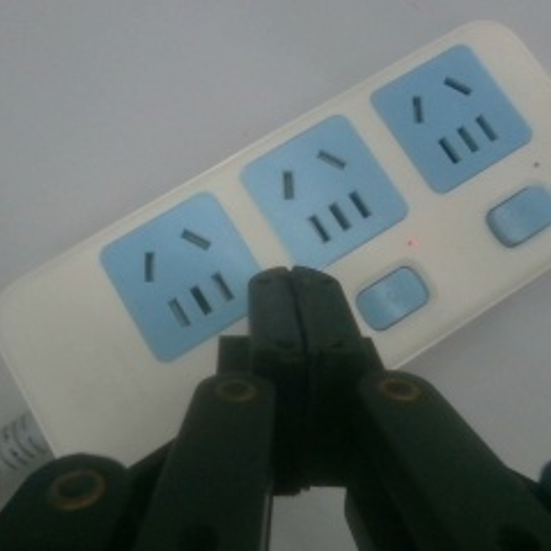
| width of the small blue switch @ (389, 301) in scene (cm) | 1.0 |
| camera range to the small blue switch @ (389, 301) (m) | 0.128 |
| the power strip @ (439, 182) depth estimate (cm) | 13.3 |
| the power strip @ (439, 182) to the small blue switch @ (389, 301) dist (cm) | 3.6 |
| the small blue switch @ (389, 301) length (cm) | 1.7 |
